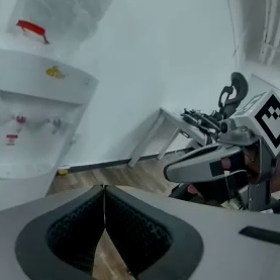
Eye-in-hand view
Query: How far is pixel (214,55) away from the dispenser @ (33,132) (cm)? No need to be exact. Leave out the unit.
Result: 211
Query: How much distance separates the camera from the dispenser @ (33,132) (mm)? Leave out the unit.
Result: 401
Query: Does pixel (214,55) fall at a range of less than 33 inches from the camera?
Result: nope
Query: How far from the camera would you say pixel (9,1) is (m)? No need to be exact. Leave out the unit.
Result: 0.26
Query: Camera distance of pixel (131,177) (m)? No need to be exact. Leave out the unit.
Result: 1.68
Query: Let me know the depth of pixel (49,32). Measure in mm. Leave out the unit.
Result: 282
